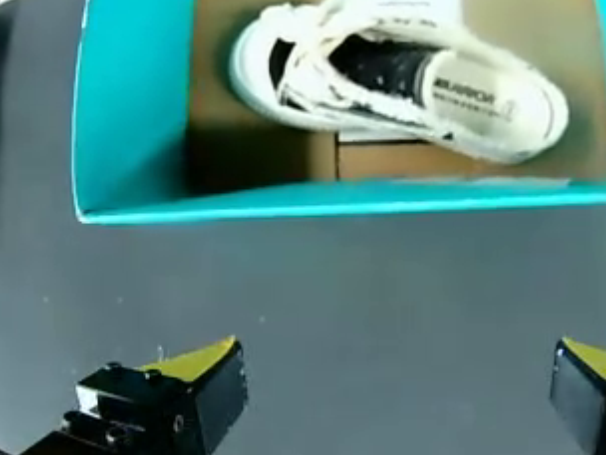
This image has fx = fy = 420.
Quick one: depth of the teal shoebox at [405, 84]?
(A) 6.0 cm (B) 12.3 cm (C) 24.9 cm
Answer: (C) 24.9 cm
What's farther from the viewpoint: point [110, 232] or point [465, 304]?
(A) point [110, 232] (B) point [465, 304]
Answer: (A) point [110, 232]
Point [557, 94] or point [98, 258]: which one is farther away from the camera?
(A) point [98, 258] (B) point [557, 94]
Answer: (A) point [98, 258]
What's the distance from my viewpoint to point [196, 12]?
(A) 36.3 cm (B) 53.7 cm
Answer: (A) 36.3 cm
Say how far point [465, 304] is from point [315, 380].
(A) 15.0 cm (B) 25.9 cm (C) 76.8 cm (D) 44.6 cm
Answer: (A) 15.0 cm
